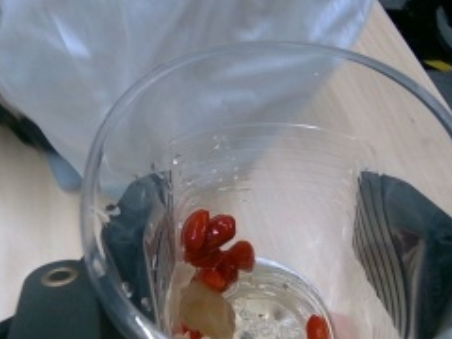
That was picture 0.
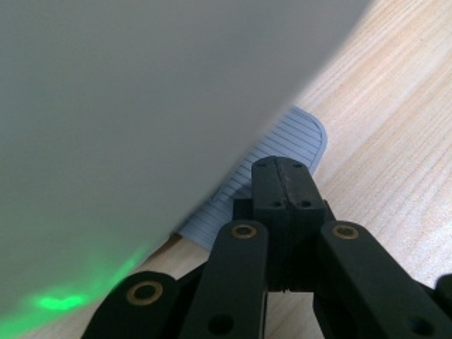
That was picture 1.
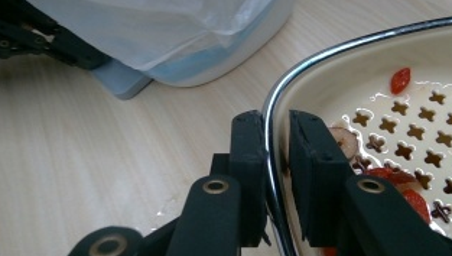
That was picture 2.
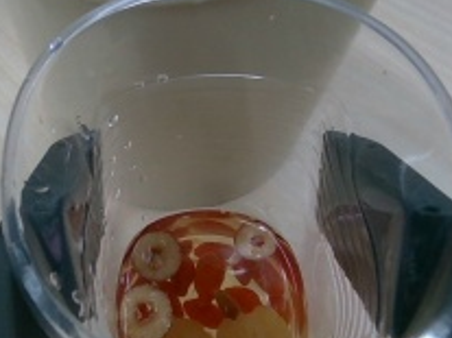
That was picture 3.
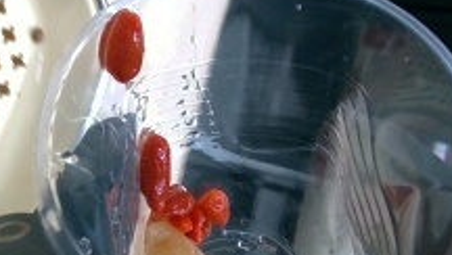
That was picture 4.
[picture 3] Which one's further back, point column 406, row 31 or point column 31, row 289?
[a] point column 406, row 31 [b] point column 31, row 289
a
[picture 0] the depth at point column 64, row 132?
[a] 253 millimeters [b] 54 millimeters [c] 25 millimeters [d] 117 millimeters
a
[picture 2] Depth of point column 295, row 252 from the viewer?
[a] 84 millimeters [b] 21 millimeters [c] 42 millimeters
a
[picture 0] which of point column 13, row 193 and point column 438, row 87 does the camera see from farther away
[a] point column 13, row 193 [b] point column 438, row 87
b
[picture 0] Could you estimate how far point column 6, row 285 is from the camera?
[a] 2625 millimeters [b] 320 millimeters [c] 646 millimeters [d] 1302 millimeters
b
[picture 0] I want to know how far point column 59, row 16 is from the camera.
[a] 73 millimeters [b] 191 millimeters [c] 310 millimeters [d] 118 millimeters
b
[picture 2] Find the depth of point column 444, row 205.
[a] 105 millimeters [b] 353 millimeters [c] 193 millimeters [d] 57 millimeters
a
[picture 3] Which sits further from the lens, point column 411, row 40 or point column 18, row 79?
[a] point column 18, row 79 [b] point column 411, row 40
b
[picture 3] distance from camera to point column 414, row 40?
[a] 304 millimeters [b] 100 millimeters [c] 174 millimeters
a
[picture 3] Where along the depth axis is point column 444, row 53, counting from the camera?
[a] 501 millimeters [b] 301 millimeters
b
